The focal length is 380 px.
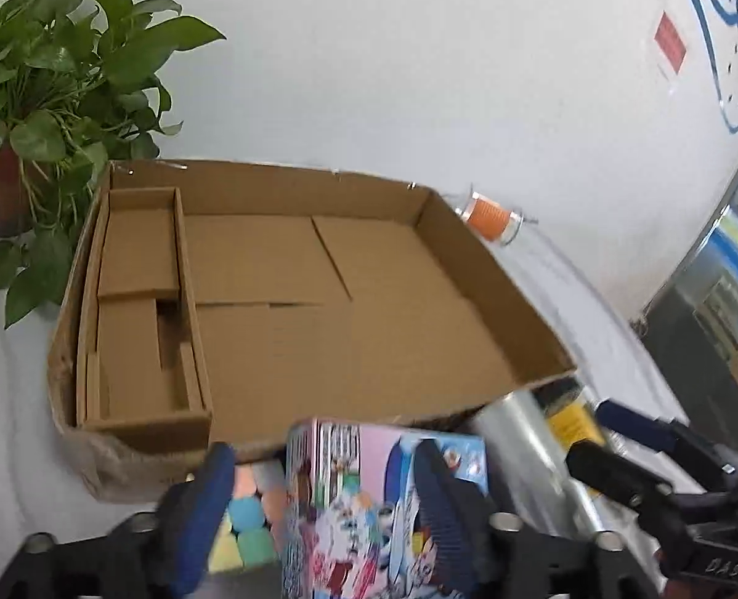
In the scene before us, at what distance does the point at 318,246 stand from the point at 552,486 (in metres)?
0.379

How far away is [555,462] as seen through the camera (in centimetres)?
25.1

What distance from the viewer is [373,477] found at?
0.187m

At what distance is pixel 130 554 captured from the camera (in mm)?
50

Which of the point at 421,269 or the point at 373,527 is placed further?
the point at 421,269

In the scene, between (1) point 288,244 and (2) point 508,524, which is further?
(1) point 288,244

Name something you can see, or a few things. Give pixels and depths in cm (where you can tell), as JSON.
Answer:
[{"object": "colourful cartoon game box", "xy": [372, 562], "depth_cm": 16.3}, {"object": "open cardboard box", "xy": [384, 316]}, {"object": "pastel foam block", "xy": [249, 538]}]

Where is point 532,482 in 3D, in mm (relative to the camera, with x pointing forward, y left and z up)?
(243, -127, -132)

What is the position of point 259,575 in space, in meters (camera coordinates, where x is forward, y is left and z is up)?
(0.205, 0.072, -0.190)

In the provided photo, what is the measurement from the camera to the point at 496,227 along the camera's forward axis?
2.395ft

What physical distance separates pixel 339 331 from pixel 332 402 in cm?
8.5

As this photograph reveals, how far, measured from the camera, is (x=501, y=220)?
723 millimetres

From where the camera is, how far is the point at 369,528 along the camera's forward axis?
0.173 metres

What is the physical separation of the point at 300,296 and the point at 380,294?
0.100 metres

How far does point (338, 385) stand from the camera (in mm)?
335

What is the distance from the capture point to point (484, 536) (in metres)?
0.071

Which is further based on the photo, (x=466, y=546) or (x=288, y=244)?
(x=288, y=244)

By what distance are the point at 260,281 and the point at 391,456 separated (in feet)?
0.856
